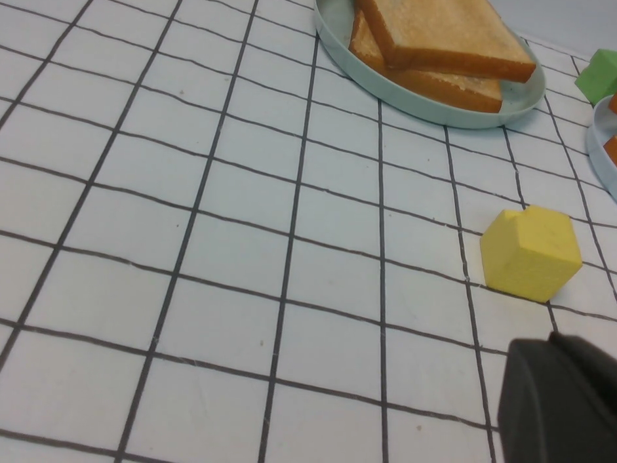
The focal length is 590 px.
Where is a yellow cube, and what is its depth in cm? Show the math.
Location: (531, 254)
Edge pixels: (481, 237), (580, 266)
Size in the image = sqrt((580 - 481)**2 + (266 - 237)**2) = 103 px
Actual size ~ 5.2 cm
Depth = focal length * actual size / size in the image = 590 * 5.2 / 103 = 29.8 cm
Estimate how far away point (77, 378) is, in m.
0.210
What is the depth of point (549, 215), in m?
0.310
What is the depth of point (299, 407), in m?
0.229
